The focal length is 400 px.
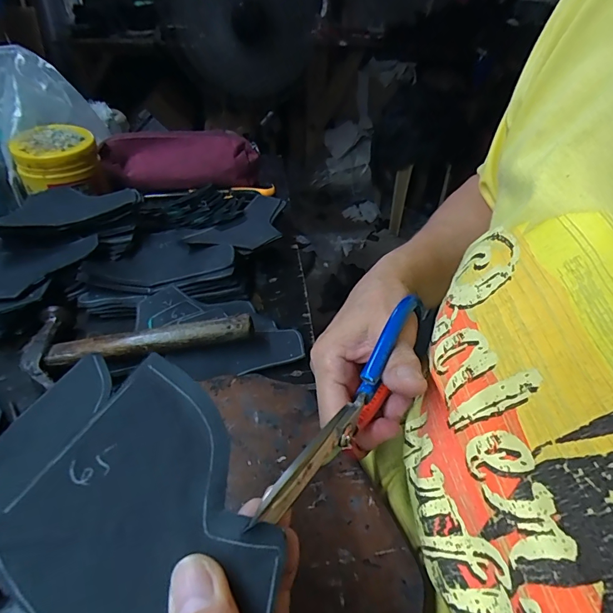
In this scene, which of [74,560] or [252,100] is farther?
[252,100]

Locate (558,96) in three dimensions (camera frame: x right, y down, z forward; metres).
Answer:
(0.121, -0.101, 0.189)

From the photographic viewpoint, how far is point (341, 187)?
194.3cm

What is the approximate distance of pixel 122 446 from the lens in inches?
6.00

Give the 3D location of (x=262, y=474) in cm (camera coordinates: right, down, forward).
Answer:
(-2.8, 10.8, 25.5)

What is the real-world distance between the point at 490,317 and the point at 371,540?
0.464 feet

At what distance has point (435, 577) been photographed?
0.20 meters

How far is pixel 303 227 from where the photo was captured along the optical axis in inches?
75.48

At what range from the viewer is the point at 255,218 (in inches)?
18.84

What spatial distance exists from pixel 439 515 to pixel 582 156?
182mm

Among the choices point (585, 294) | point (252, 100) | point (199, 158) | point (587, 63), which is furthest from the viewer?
point (252, 100)

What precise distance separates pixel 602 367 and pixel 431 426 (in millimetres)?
100

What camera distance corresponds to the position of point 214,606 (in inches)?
4.43

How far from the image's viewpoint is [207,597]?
0.12 m

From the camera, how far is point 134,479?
0.475 ft

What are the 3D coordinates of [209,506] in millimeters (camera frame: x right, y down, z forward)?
(-35, 72, 142)

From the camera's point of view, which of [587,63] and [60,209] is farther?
[60,209]

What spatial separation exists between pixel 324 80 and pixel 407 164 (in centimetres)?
47.8

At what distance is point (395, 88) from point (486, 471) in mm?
1866

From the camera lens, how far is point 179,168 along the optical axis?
0.57 meters

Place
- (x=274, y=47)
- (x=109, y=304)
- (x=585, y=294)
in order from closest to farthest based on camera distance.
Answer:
1. (x=585, y=294)
2. (x=109, y=304)
3. (x=274, y=47)

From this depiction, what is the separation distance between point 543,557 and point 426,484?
8.0 cm

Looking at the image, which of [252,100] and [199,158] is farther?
[252,100]
